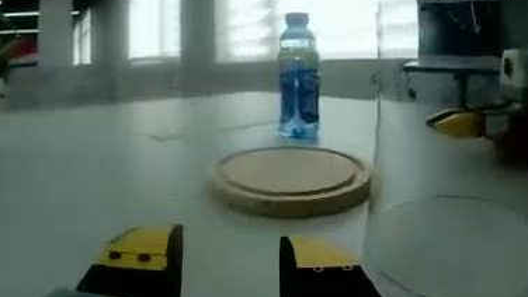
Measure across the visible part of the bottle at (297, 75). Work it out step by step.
Actual size ≈ 6.5 cm
Edges: (280, 75), (318, 75)
Size in the image = 318 - 280 = 38 px
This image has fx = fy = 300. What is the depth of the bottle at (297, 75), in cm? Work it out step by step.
Distance = focal length × actual size / size in the image = 300 × 6.5 / 38 = 51.3 cm
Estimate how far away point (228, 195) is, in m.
0.27
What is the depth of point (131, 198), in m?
0.28
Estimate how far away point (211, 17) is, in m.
2.55
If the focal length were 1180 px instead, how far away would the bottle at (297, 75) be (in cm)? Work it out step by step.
Distance = focal length × actual size / size in the image = 1180 × 6.5 / 38 = 201.8 cm
